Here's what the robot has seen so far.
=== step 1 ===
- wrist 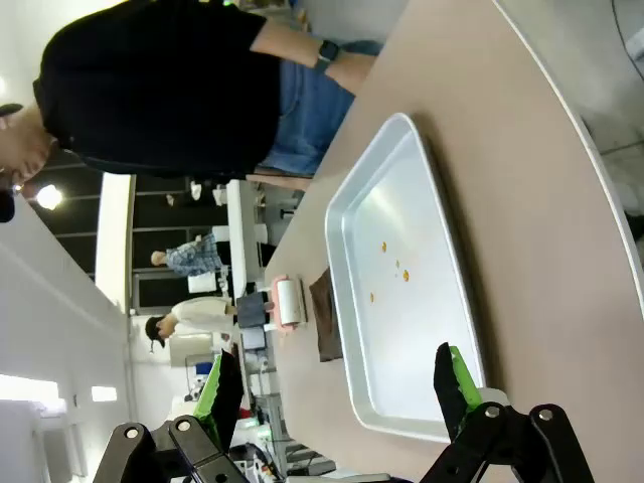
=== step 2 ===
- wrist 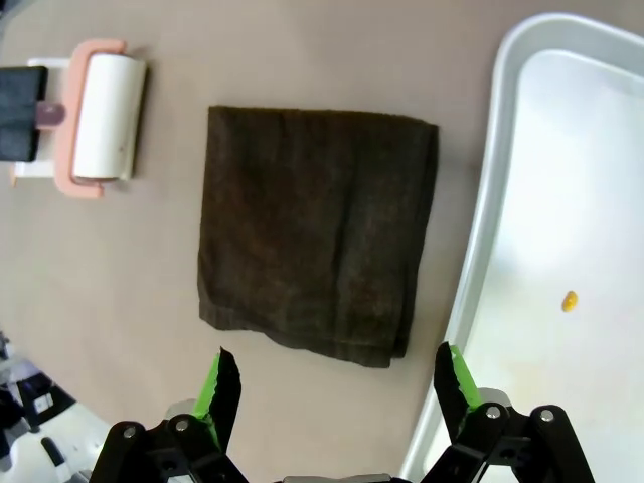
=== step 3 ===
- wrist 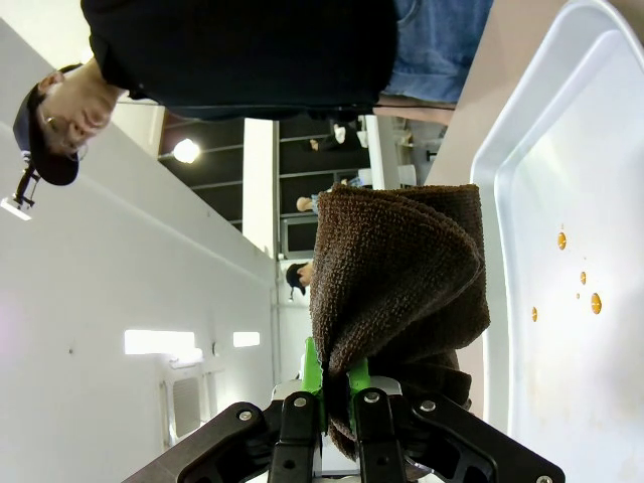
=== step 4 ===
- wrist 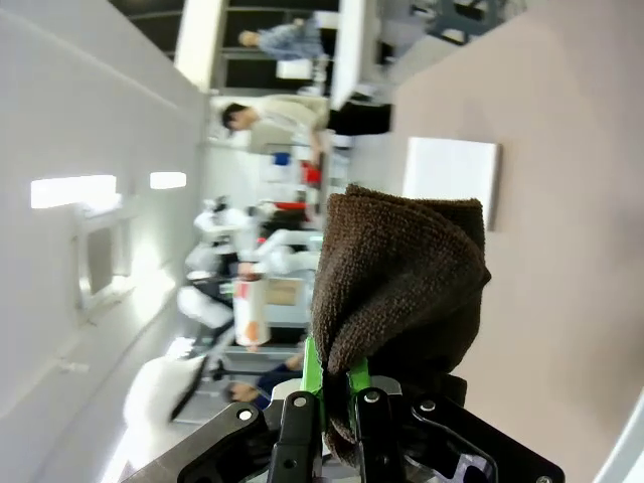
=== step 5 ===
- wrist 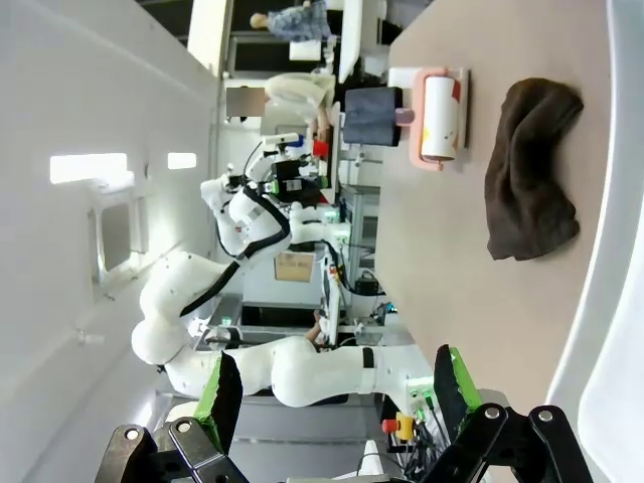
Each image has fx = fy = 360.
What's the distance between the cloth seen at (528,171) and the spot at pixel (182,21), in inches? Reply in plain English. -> The estimated distance from the spot at pixel (182,21) to the cloth seen at (528,171) is 189.7 inches.
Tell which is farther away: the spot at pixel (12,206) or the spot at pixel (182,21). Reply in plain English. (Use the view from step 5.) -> Between the spot at pixel (12,206) and the spot at pixel (182,21), the greater distance from the camera belongs to the spot at pixel (182,21).
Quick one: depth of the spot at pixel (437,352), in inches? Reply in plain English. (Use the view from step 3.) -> The distance from the camera to the spot at pixel (437,352) is 5.4 inches.
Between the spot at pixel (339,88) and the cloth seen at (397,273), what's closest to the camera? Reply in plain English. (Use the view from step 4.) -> Of the spot at pixel (339,88) and the cloth seen at (397,273), the lower depth value goes to the cloth seen at (397,273).
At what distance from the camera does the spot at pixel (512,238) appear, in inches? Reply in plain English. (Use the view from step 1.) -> The estimated depth of the spot at pixel (512,238) from the camera is 10.7 inches.
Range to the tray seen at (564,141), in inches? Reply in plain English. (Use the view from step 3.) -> The tray seen at (564,141) has a depth from the camera of 8.7 inches.
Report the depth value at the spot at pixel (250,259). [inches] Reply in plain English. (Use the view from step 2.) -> The estimated depth of the spot at pixel (250,259) from the camera is 10.1 inches.
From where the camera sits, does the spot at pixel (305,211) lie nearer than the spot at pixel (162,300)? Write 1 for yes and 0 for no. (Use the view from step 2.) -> 1
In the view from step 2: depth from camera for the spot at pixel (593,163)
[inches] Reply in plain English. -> The spot at pixel (593,163) appears at a camera distance of 6.8 inches.
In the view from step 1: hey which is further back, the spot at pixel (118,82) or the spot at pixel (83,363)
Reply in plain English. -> Given the spot at pixel (118,82) and the spot at pixel (83,363), the farther one from the lens is the spot at pixel (83,363).
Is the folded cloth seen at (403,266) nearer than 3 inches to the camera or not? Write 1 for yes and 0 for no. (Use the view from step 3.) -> 0
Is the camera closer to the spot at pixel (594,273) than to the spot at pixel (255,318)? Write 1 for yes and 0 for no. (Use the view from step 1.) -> 1
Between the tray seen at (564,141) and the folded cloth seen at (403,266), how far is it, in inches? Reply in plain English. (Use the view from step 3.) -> The folded cloth seen at (403,266) and the tray seen at (564,141) are 7.9 inches apart.
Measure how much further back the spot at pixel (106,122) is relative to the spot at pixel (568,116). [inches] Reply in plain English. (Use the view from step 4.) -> Relative to the spot at pixel (568,116), the spot at pixel (106,122) is further back by 80.5 inches.
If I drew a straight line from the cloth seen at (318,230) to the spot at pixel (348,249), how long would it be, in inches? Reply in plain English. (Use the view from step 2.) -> The cloth seen at (318,230) and the spot at pixel (348,249) are 0.9 inches apart.
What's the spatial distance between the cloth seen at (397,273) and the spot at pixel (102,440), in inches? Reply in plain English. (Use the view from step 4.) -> The estimated distance from the spot at pixel (102,440) to the cloth seen at (397,273) is 126.8 inches.
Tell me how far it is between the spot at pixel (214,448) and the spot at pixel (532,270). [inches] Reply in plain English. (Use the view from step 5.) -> Between the spot at pixel (214,448) and the spot at pixel (532,270), the distance is 12.0 inches.
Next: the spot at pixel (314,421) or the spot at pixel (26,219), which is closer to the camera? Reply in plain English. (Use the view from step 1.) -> Checking the spot at pixel (314,421) against the spot at pixel (26,219), the one with less depth is the spot at pixel (314,421).
